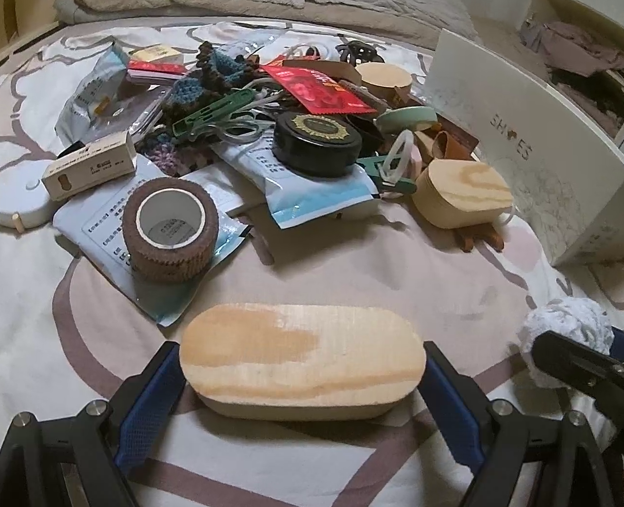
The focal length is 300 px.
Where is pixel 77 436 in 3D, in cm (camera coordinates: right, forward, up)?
(-5.8, 4.7, -4.6)

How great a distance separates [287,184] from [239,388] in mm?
94

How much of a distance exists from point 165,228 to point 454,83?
35.9cm

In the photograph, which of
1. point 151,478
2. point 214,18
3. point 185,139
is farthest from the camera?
point 214,18

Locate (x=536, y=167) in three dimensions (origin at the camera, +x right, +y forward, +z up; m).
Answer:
(0.201, 0.207, 0.078)

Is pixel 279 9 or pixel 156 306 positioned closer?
pixel 156 306

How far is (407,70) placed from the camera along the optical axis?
0.440 m

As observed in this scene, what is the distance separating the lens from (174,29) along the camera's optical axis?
0.379m

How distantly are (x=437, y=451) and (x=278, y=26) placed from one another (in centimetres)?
58.2

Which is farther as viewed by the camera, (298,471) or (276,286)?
(276,286)

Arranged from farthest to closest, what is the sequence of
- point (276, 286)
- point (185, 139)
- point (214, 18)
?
point (214, 18) → point (185, 139) → point (276, 286)

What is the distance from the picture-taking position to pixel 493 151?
10.08 inches

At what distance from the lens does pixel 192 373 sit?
0.086m

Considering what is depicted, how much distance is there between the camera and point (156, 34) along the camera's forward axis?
0.346 meters

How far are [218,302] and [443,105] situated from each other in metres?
0.356

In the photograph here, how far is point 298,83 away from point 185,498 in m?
0.224

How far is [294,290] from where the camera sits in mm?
138

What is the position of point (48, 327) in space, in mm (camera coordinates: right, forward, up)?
(-119, 93, -32)

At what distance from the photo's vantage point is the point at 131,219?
0.340 ft

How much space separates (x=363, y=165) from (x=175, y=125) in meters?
0.115

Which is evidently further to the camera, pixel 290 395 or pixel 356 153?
pixel 356 153

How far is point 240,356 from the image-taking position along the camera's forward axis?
0.301 ft

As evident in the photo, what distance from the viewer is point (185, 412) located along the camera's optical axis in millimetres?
93
